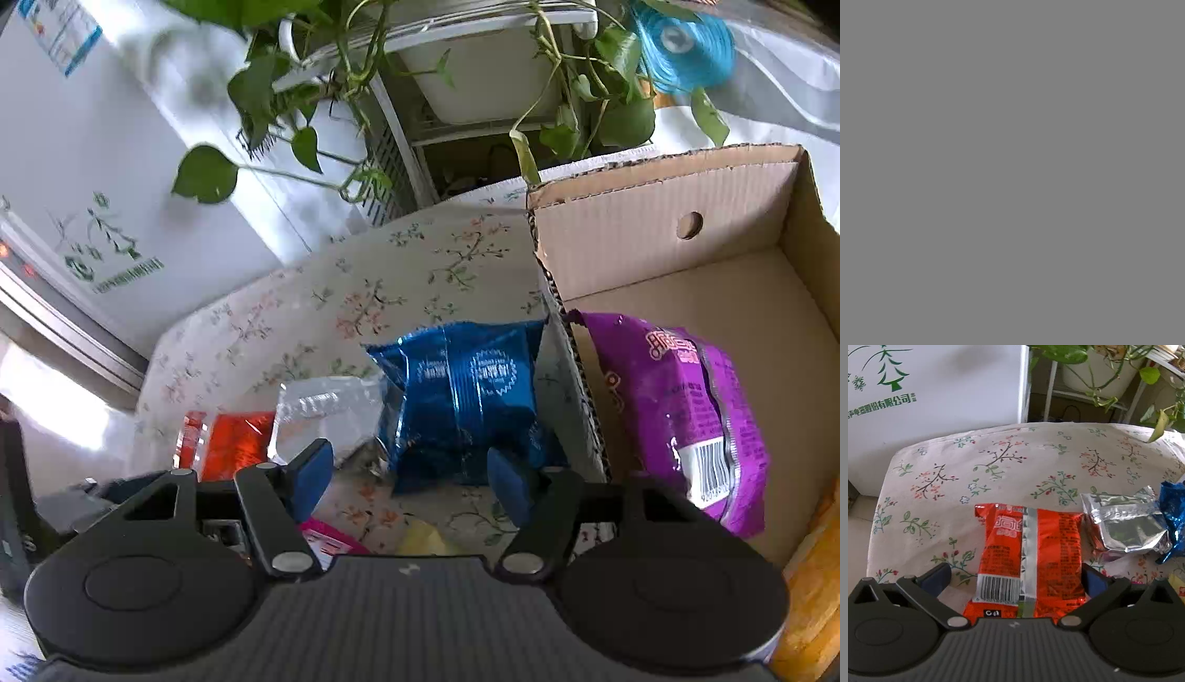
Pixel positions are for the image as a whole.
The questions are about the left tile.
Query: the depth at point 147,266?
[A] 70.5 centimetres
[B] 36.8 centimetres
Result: B
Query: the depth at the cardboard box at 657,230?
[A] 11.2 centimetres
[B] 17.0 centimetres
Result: B
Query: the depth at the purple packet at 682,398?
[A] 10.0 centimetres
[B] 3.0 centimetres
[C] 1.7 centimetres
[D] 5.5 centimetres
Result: A
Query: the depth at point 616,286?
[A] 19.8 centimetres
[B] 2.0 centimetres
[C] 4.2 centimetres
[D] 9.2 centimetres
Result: A
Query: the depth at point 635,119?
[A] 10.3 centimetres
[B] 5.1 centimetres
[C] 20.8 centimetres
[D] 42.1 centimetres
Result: C
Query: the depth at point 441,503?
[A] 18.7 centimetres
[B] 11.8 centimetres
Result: A
